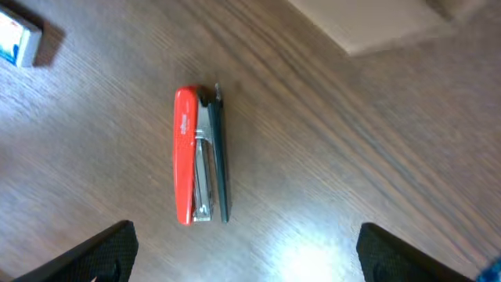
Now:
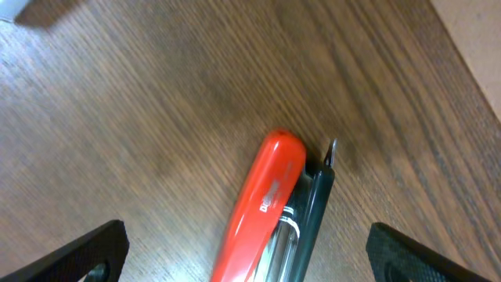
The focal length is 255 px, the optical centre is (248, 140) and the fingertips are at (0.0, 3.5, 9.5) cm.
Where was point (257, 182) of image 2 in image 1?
[176, 118]
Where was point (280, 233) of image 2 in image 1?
[201, 145]
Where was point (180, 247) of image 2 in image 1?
[161, 174]
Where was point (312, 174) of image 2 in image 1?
[206, 106]
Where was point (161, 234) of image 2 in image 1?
[148, 168]
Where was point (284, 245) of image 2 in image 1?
[207, 152]
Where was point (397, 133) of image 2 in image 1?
[265, 65]
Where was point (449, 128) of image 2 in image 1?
[301, 53]
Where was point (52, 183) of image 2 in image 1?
[81, 152]
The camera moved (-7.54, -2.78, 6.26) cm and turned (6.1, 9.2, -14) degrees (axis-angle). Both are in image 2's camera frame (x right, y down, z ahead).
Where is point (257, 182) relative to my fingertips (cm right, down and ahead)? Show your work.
Match in image 1: (176, 118)
Lens distortion: small
With the camera's turn undone = (176, 118) rotated by (-6.1, -9.2, 14) degrees = (135, 122)
Parallax in x = 135 - 257 = -122 px
Pixels from centre = 135 - 248 = -113 px
Depth = (focal length · move right - pixels from centre · move ahead) / parallax = (255 · (-7.54) - (-113) · 6.26) / (-122) = (-1922.7 - (-707.38)) / (-122) = -1215.32 / (-122) = 10.0 cm
Right of the camera = (x - centre x) · depth / focal length = (257 - 248) · 10.0 / 255 = 0.4 cm
Down from the camera = (y - centre y) · depth / focal length = (182 - 140) · 10.0 / 255 = 1.6 cm
From the fingertips = (right, down, depth) - fingertips = (0.4, 1.6, 10.0) - (0.0, 3.5, 9.5) = (0.4, -1.9, 0.5) cm
If I closed now, would that point be between the fingertips? maybe
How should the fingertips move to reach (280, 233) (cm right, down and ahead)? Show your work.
Match in image 1: (201, 145)
Lens distortion: small
With the camera's turn undone = (201, 145) rotated by (-6.1, -9.2, 14) degrees = (154, 156)
Parallax in x = 154 - 280 = -126 px
Pixels from centre = 154 - 248 = -94 px
Depth = (focal length · move right - pixels from centre · move ahead) / parallax = (255 · (-7.54) - (-94) · 6.26) / (-126) = (-1922.7 - (-588.44)) / (-126) = -1334.26 / (-126) = 10.6 cm
Right of the camera = (x - centre x) · depth / focal length = (280 - 248) · 10.6 / 255 = 1.3 cm
Down from the camera = (y - centre y) · depth / focal length = (233 - 140) · 10.6 / 255 = 3.9 cm
From the fingertips = (right, down, depth) - fingertips = (1.3, 3.9, 10.6) - (0.0, 3.5, 9.5) = (1.3, 0.4, 1.1) cm
If I closed now, would that point be between the fingertips? maybe
